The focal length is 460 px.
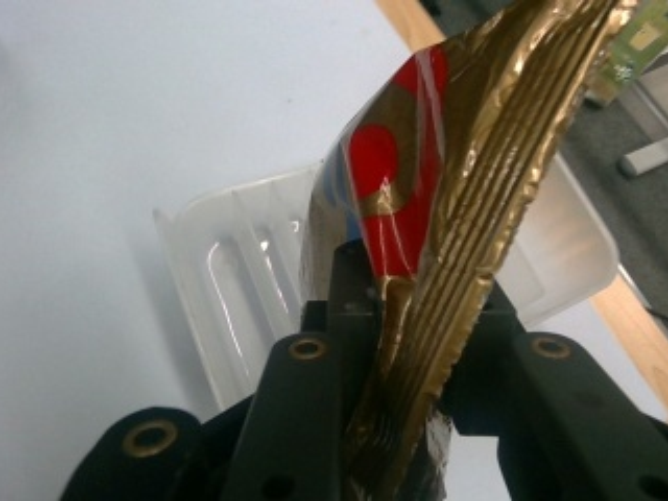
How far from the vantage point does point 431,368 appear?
0.07m

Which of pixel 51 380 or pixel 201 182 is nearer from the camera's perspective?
pixel 51 380

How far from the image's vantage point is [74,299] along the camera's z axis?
0.29 m

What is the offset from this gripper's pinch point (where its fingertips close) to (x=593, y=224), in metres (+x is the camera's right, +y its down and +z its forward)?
(0.139, -0.022, 0.148)

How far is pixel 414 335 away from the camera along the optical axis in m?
0.07

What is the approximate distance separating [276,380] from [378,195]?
0.04 m

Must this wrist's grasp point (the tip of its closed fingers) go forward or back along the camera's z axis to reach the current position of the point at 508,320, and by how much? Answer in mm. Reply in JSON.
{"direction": "back", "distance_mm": 33}

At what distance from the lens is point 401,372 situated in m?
0.07

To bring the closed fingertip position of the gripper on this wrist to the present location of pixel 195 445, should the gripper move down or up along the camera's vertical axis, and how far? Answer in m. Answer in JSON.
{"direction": "down", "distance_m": 0.018}

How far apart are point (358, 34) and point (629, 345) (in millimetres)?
349

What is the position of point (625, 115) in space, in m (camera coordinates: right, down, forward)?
(0.874, -0.405, 1.300)

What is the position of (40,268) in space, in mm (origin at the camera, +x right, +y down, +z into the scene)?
(-183, 11, 294)

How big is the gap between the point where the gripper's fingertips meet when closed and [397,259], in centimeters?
3.2

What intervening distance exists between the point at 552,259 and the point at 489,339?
24.9 cm

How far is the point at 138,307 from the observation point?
29.4cm

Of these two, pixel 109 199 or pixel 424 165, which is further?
pixel 109 199

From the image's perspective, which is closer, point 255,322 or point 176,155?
point 255,322

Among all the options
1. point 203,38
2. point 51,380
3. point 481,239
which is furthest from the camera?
point 203,38

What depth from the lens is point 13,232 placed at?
300mm

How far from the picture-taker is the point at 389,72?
0.40 meters

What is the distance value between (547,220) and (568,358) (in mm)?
252

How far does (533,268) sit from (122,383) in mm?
275

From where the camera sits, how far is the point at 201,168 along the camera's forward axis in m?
0.34

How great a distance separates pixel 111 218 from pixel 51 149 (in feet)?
0.22

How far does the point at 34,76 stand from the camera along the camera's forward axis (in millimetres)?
343

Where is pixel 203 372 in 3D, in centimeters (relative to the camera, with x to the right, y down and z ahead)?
(-8.0, 7.5, 28.5)

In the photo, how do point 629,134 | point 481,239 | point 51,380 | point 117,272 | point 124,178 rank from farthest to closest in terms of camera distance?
point 629,134
point 124,178
point 117,272
point 51,380
point 481,239
